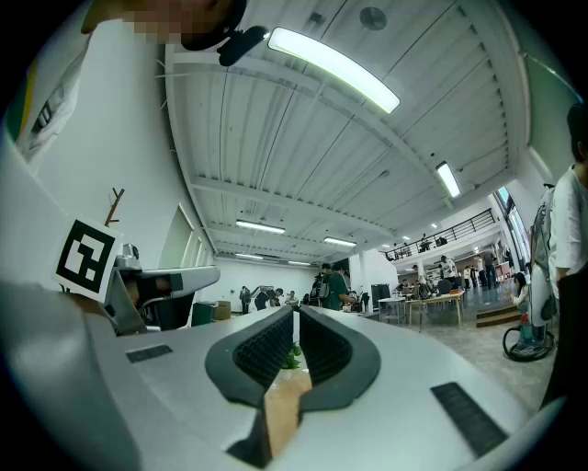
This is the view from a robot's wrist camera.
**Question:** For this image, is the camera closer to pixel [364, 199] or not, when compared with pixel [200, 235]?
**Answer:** Yes.

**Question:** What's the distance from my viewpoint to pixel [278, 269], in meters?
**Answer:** ~5.59 m.

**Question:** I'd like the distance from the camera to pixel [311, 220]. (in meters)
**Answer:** ~3.52 m.

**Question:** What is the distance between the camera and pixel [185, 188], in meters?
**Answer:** ~2.28 m.

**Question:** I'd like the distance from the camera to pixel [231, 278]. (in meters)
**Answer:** ~4.96 m.

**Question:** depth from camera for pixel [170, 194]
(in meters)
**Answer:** ~1.79 m.

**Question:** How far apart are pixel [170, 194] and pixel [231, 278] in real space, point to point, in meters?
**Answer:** ~3.96 m.

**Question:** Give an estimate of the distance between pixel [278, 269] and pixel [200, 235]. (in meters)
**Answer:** ~3.22 m.

